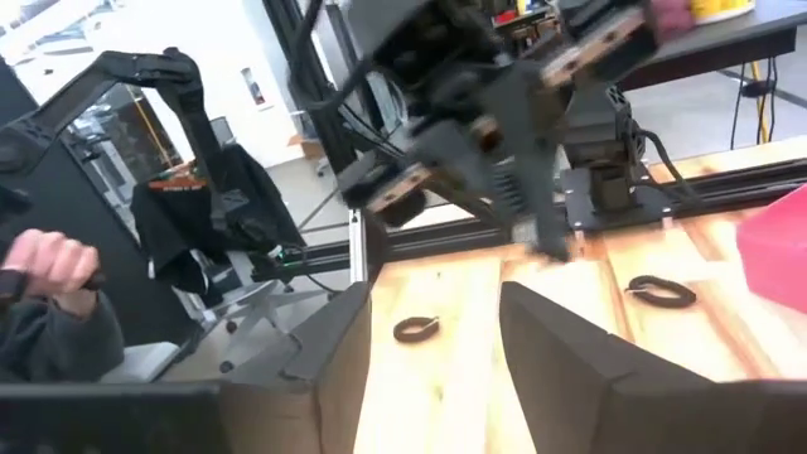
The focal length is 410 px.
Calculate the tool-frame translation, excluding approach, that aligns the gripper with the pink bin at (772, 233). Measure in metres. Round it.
right 0.34m; down 0.08m
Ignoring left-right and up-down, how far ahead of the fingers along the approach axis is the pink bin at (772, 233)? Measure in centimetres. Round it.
~26cm
